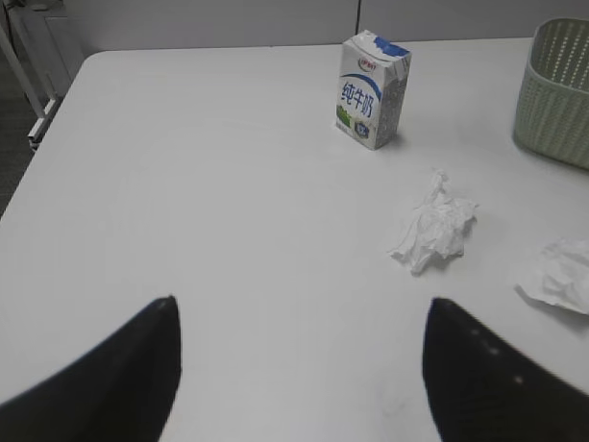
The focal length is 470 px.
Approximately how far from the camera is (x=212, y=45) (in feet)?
2.198

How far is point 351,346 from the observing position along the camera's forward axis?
0.378 meters

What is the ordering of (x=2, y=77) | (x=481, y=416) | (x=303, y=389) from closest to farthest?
(x=481, y=416) → (x=303, y=389) → (x=2, y=77)

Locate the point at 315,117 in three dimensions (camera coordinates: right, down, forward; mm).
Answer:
(26, -125, 567)

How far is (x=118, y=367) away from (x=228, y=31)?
64.2cm

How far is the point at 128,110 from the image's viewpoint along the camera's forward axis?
58.3 cm

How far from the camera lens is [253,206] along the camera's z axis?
476 millimetres

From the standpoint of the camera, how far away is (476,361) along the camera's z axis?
0.296ft

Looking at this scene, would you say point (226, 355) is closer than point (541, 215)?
Yes

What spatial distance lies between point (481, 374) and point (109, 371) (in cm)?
6.7

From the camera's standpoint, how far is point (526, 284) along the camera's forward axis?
0.400m

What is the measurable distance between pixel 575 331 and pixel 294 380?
226 mm

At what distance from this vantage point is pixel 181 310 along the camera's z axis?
401 mm

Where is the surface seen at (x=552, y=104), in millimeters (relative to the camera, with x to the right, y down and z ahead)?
(248, -112, 455)

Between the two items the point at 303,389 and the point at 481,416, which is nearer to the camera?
the point at 481,416

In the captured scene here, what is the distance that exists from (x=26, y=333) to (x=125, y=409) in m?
0.360

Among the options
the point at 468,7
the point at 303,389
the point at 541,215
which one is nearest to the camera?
the point at 303,389

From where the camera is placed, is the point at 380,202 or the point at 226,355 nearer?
the point at 226,355

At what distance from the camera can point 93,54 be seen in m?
0.670

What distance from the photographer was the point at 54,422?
69 millimetres

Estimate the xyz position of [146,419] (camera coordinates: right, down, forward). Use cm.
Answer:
(-3.0, 4.1, 9.9)

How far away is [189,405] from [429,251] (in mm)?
233

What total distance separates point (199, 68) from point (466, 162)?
0.371 metres
